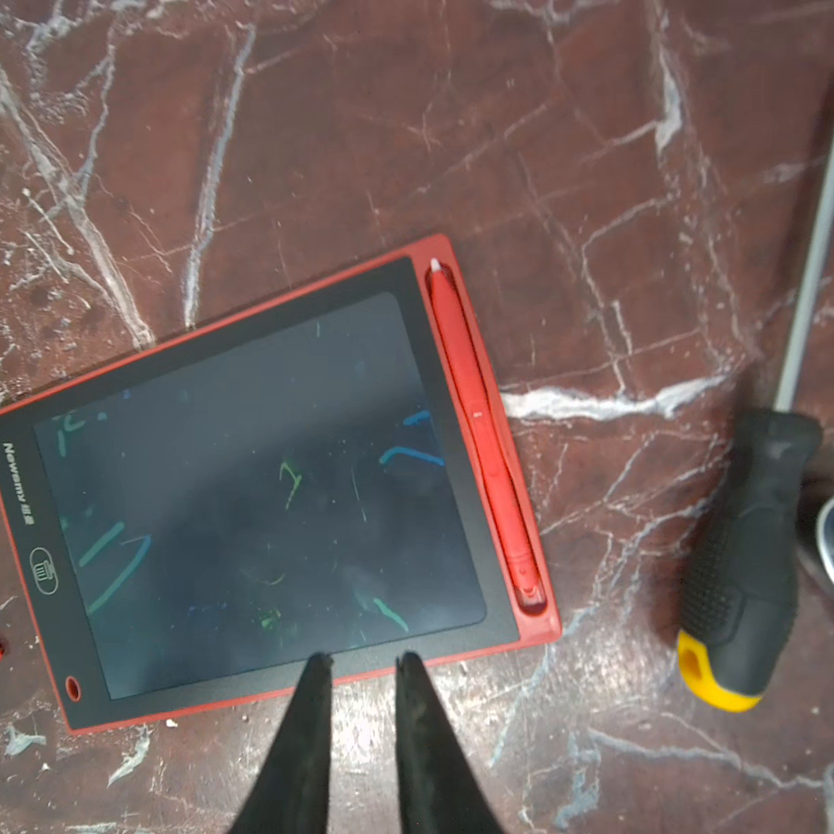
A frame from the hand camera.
the writing tablet seen at (249, 519) left-right relation to gripper: Left.
sideways and up-down TCP shift to the red stylus seen at (448, 311): Right: 3 cm and up: 4 cm.
fingertip advance needed to reach the writing tablet seen at (249, 519): 9 cm.
fingertip plane to the red stylus seen at (448, 311): 11 cm.
approach-axis distance from fingertips to the screwdriver seen at (740, 580): 4 cm.
the screwdriver seen at (740, 580) offset from gripper (L/R): Right: 11 cm.
